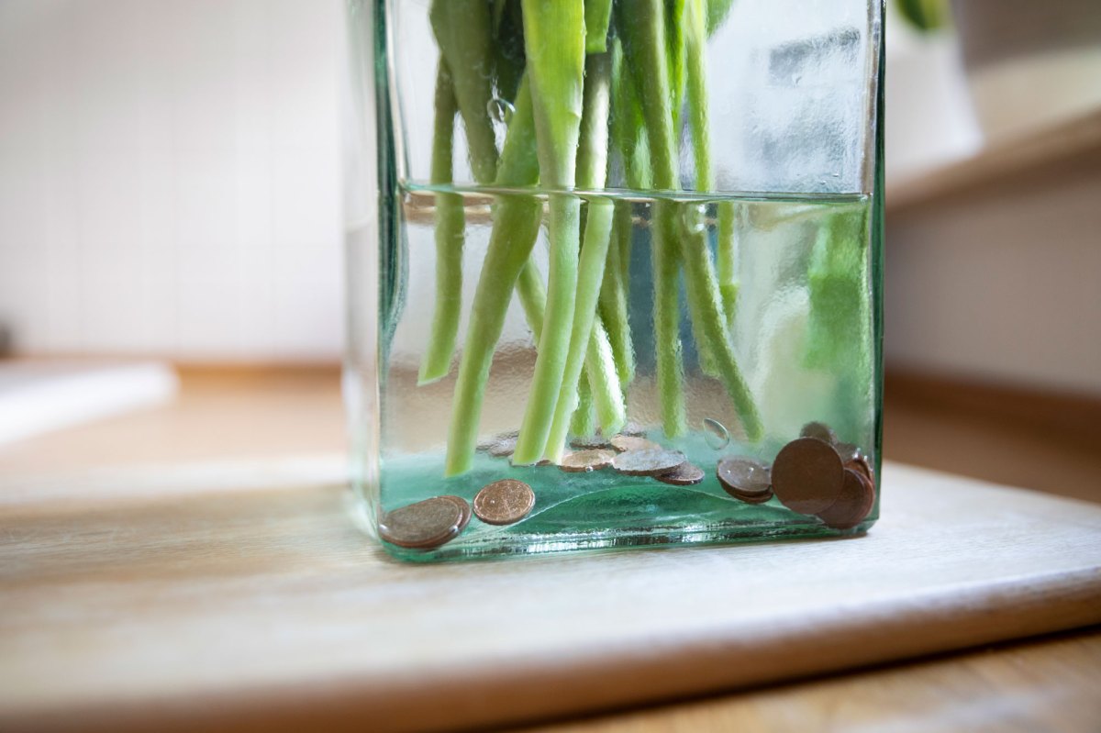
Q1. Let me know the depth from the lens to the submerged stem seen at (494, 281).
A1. 37.1 cm

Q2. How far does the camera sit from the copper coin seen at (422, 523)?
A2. 36.9 cm

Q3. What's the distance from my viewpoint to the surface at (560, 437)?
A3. 38.1 cm

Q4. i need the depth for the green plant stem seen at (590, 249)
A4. 37.4 cm

